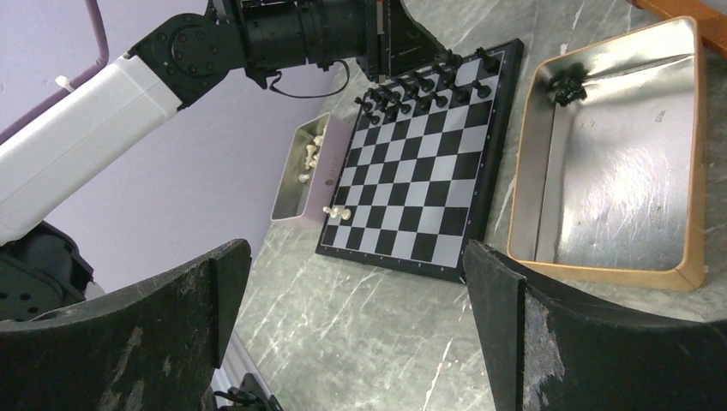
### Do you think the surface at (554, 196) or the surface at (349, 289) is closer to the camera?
the surface at (554, 196)

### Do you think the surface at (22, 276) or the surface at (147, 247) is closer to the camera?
the surface at (22, 276)

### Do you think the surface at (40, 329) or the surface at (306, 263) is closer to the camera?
the surface at (40, 329)

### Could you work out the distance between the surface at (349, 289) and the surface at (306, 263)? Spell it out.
thirteen centimetres

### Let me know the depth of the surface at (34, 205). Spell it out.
twenty-nine centimetres

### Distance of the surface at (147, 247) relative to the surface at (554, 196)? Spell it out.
sixty-six centimetres

